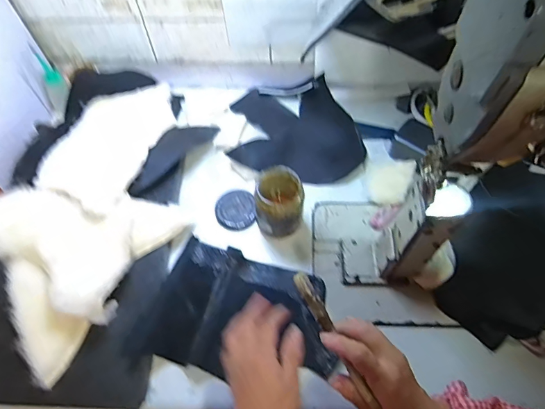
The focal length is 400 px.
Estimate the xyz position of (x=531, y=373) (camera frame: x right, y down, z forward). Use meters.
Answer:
(0.311, 0.203, 0.472)

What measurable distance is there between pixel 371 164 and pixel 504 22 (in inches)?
16.52

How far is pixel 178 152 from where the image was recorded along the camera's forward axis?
0.630 metres

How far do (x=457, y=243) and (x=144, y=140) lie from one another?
481 millimetres

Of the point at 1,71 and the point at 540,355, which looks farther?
the point at 1,71

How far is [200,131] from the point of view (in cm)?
65.4

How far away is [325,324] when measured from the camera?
1.289 ft

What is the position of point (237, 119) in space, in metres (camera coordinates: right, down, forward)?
(-0.060, -0.145, 0.670)

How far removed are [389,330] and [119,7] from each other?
62.1cm

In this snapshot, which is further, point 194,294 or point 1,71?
point 1,71

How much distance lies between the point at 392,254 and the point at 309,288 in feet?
0.449

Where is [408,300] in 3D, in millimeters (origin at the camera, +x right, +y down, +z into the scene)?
(179, 126, 519)

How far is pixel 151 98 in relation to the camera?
67.1cm

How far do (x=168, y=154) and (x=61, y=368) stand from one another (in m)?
0.319

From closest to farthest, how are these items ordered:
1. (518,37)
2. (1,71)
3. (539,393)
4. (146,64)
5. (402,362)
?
(518,37) → (402,362) → (539,393) → (1,71) → (146,64)

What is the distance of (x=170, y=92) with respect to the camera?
27.14 inches

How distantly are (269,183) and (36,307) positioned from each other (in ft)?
1.103

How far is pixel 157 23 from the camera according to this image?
2.103ft

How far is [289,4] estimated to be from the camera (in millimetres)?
594

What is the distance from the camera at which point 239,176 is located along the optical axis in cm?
62.6

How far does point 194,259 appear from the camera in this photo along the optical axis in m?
0.546

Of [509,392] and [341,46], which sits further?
[341,46]

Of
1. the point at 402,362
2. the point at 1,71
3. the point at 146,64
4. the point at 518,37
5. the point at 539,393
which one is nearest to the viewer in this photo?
the point at 518,37
